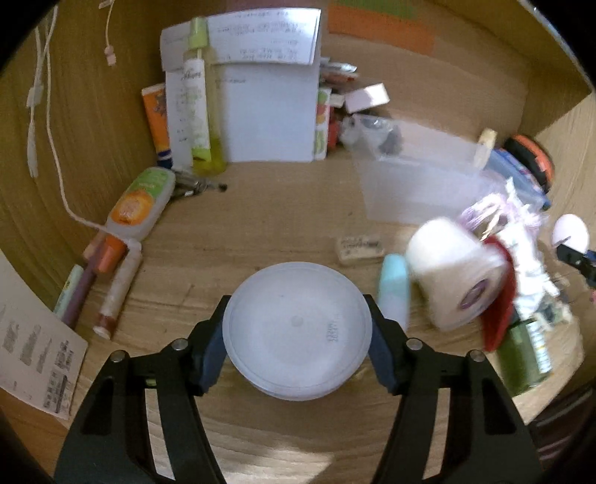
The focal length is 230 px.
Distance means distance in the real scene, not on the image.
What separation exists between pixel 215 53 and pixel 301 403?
0.352 meters

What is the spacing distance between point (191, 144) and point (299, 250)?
20.5cm

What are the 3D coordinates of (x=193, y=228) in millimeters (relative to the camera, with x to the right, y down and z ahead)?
(-117, -14, 239)

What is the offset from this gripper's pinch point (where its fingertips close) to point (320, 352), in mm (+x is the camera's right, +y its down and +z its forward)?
(9, 9, -47)

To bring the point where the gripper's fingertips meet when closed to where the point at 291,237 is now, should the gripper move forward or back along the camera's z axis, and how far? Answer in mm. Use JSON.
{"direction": "forward", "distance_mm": 105}

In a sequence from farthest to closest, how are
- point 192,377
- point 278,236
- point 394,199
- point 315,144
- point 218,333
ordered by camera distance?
point 315,144, point 278,236, point 394,199, point 218,333, point 192,377

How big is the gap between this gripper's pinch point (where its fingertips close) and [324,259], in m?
0.090

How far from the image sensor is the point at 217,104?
10.18 inches

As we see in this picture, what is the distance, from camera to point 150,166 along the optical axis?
26.1 cm

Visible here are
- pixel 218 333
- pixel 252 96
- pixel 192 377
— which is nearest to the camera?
pixel 192 377

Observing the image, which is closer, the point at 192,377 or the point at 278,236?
the point at 192,377

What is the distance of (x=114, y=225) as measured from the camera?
0.179 m

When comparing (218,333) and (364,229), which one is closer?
(218,333)

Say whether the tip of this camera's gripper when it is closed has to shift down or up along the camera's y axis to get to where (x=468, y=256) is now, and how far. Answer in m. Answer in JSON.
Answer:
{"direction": "up", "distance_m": 0.025}

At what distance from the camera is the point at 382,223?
0.822 feet

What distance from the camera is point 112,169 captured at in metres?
0.190

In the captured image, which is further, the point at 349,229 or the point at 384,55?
the point at 384,55

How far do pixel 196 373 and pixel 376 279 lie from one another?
169 mm

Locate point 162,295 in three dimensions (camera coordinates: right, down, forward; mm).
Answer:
(-119, 48, 174)

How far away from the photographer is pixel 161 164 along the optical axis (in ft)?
0.929

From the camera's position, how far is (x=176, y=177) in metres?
0.268

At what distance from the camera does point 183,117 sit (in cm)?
24.3

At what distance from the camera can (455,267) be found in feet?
0.413

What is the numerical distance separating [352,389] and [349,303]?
8.1 cm

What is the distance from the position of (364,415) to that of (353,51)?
48.8 cm

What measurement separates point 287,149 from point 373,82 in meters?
0.210

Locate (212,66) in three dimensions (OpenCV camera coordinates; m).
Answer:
(-0.103, -0.212, 0.204)
